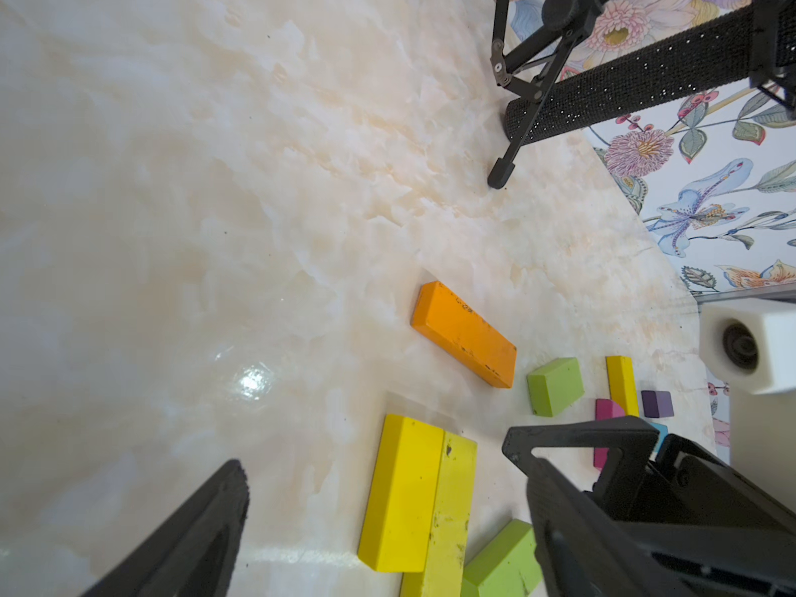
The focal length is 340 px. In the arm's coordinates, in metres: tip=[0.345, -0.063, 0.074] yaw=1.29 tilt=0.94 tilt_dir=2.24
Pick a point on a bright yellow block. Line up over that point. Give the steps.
Bright yellow block: at (395, 535)
Going straight down, the gripper lands at: (294, 447)
Offset right in the picture ≈ 0.044 m
Offset up in the picture ≈ -0.037 m
Picture right, in the arm's axes = (cos(yaw), sin(yaw)) = (cos(1.29), sin(1.29)) = (0.277, 0.961)
Picture up, in the arm's axes = (-sin(yaw), cos(yaw)) = (-0.961, 0.277)
Move = offset right · picture right + offset up · picture up = 0.044 · (0.277, 0.961) + (-0.037) · (-0.961, 0.277) = (0.048, 0.032) m
Goal = tip + move = (0.345, -0.063) + (0.048, 0.032) = (0.393, -0.031) m
Distance to move = √(0.048² + 0.032²) = 0.058 m
Lined up before moving (within 0.02 m)? 0.058 ≥ 0.02, so no
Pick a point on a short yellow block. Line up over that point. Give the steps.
Short yellow block: at (448, 531)
Going straight down, the gripper lands at: (294, 447)
Offset right in the picture ≈ 0.079 m
Offset up in the picture ≈ -0.043 m
Picture right, in the arm's axes = (cos(yaw), sin(yaw)) = (cos(1.29), sin(1.29)) = (0.277, 0.961)
Picture up, in the arm's axes = (-sin(yaw), cos(yaw)) = (-0.961, 0.277)
Move = offset right · picture right + offset up · picture up = 0.079 · (0.277, 0.961) + (-0.043) · (-0.961, 0.277) = (0.063, 0.064) m
Goal = tip + move = (0.345, -0.063) + (0.063, 0.064) = (0.408, 0.001) m
Distance to move = √(0.063² + 0.064²) = 0.090 m
Lined up before moving (within 0.02 m)? 0.090 ≥ 0.02, so no
